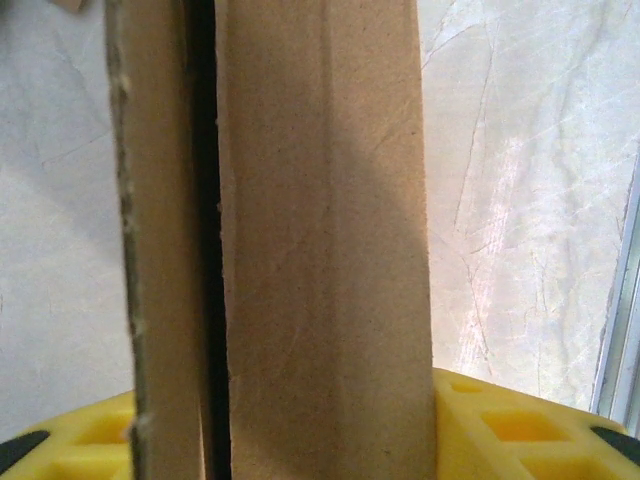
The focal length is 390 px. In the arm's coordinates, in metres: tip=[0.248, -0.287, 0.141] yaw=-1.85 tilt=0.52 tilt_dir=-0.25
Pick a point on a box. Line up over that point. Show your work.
Box: at (272, 142)
Spot straight below the gripper: (317, 389)
Error right in the image: about -0.007 m
Error up in the image: about 0.050 m
Image right, in the arm's axes = (cos(yaw), sin(yaw)) = (cos(-1.85), sin(-1.85)) = (-0.276, -0.961)
Image up, in the arm's axes = (-sin(yaw), cos(yaw)) = (0.961, -0.276)
Move = error right * image right + error up * image up = -0.007 * (-0.276, -0.961) + 0.050 * (0.961, -0.276) = (0.050, -0.007) m
Goal = tip + move = (0.248, -0.287) + (0.050, -0.007) = (0.298, -0.294) m
Distance to move = sqrt(0.050^2 + (-0.007)^2) = 0.050 m
Lined up already (within 0.02 m)? 0.050 >= 0.02, so no
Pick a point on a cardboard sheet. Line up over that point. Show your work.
Cardboard sheet: at (321, 120)
Spot straight below the gripper: (317, 389)
Error right in the image: about 0.001 m
Error up in the image: about 0.054 m
Image right, in the arm's axes = (cos(yaw), sin(yaw)) = (cos(-1.85), sin(-1.85)) = (-0.276, -0.961)
Image up, in the arm's axes = (-sin(yaw), cos(yaw)) = (0.961, -0.276)
Move = error right * image right + error up * image up = 0.001 * (-0.276, -0.961) + 0.054 * (0.961, -0.276) = (0.052, -0.016) m
Goal = tip + move = (0.248, -0.287) + (0.052, -0.016) = (0.300, -0.303) m
Distance to move = sqrt(0.052^2 + (-0.016)^2) = 0.054 m
Lined up already (within 0.02 m)? 0.054 >= 0.02, so no
